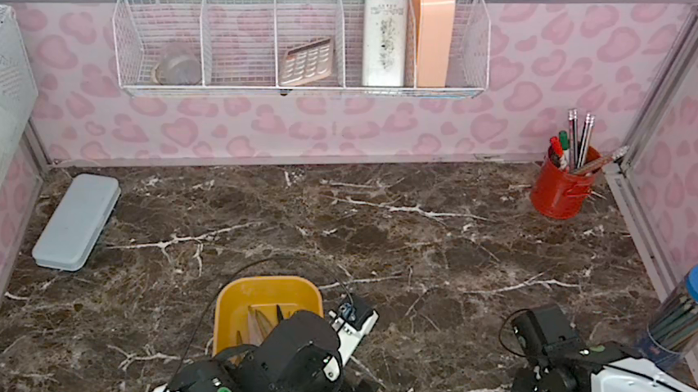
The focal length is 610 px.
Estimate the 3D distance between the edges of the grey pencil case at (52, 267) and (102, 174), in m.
0.213
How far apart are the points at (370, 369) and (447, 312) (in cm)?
17.1
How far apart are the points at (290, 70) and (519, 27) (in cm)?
41.4
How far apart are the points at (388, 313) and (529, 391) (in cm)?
26.2
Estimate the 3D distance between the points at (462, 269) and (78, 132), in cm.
78.9
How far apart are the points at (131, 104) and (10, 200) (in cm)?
29.5
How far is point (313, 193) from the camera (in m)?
1.184
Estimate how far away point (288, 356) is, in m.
0.569
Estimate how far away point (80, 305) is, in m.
1.035
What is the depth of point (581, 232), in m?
1.121
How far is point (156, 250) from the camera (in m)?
1.104
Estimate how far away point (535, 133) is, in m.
1.225
